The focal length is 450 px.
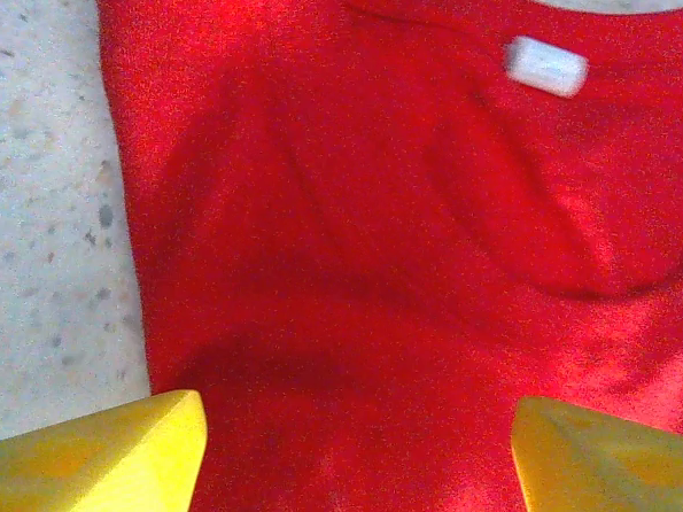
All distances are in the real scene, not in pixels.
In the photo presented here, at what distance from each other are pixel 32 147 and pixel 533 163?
13.9 cm

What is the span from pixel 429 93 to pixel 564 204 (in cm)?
5.6

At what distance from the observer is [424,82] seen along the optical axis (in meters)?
0.137

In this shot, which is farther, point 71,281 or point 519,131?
point 519,131

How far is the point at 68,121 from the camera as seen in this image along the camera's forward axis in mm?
108

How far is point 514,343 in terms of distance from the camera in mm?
139

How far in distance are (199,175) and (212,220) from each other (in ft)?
0.041

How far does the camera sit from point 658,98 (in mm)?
160

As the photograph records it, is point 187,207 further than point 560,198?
No

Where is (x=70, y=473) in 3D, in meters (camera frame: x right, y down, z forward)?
(-0.038, 0.030, 0.062)

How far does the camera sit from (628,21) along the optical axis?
0.155 m

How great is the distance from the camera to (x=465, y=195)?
5.48 inches

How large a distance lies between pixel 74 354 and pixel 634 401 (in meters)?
0.170

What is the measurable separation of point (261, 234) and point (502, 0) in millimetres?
110

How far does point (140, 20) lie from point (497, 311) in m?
0.127

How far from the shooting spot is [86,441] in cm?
7.2

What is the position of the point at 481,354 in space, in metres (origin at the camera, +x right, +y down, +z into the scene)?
(0.043, 0.030, 0.136)

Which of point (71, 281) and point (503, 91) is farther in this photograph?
point (503, 91)

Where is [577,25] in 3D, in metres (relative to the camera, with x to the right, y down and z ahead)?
(0.082, -0.080, 0.151)

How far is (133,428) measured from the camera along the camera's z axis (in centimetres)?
7.5

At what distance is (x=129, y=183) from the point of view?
0.114 m
